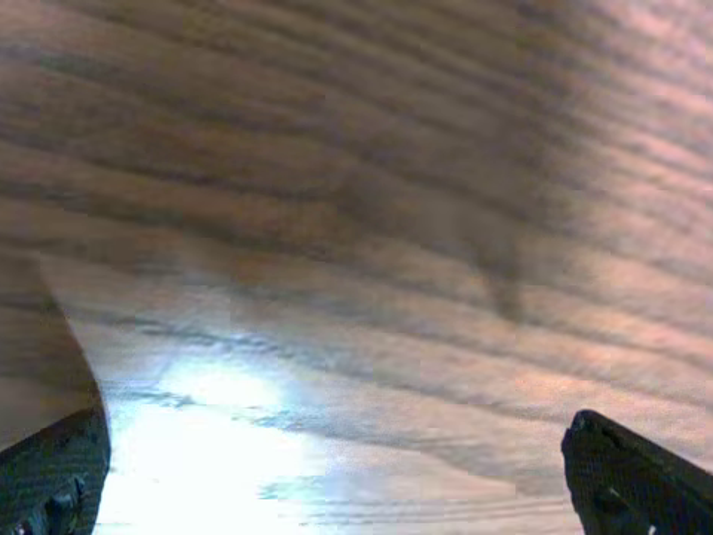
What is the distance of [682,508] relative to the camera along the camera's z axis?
65mm

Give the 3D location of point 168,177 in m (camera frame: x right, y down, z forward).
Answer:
(-0.034, -0.016, 0.085)

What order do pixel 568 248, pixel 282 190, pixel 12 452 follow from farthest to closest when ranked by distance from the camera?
pixel 568 248
pixel 282 190
pixel 12 452

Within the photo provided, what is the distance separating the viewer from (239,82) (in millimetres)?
84

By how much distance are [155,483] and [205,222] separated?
57 millimetres

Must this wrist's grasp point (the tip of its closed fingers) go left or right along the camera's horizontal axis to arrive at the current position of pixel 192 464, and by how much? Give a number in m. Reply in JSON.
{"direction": "left", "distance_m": 0.029}

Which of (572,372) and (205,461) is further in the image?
(572,372)

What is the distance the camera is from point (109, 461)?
0.313ft

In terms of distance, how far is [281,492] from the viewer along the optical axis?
11.1 centimetres

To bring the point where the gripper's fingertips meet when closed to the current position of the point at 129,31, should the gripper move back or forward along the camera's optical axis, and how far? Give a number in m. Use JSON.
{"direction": "back", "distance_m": 0.018}

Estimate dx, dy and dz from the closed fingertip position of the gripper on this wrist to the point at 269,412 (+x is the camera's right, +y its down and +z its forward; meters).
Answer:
(-0.013, -0.002, 0.009)

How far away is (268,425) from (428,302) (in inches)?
1.76

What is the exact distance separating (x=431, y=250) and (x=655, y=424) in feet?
0.321

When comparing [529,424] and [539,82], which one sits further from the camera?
[529,424]

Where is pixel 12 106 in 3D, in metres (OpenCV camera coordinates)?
(-0.055, -0.026, 0.074)

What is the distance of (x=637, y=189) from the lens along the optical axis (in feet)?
0.396

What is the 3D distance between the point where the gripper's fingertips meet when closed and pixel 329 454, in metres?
0.020

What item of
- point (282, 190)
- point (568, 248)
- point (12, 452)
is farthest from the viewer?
point (568, 248)

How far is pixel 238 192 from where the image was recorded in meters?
0.089

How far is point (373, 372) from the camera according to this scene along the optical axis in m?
0.110

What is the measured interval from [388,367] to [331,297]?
23 mm

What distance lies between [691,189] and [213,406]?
0.128 m

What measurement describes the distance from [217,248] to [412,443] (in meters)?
0.068

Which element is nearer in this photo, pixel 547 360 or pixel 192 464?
pixel 192 464

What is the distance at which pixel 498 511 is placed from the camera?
0.448 ft

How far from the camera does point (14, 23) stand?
2.80 inches

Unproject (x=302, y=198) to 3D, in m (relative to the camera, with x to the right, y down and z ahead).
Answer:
(-0.011, -0.013, 0.094)
